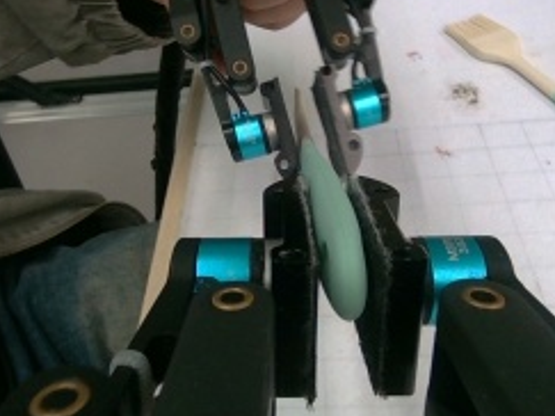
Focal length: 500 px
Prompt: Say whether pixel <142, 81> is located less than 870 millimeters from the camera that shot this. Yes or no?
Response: no

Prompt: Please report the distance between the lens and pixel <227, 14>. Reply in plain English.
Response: The camera is 175 millimeters from pixel <227, 14>.

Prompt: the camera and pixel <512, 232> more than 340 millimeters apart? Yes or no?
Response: no

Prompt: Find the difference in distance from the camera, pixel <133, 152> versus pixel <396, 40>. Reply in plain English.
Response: I'd say 963 millimeters.

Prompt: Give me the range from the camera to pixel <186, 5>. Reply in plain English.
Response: Approximately 175 millimeters.

